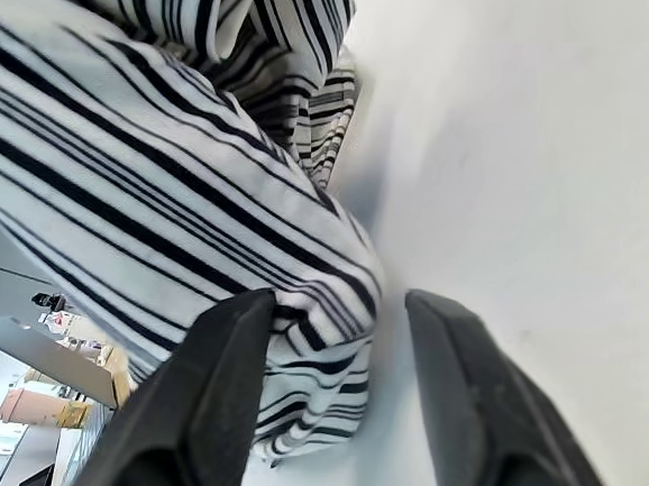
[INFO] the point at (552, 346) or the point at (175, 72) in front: the point at (552, 346)
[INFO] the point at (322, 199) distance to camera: 0.110 m
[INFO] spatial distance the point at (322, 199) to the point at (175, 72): 0.057 m
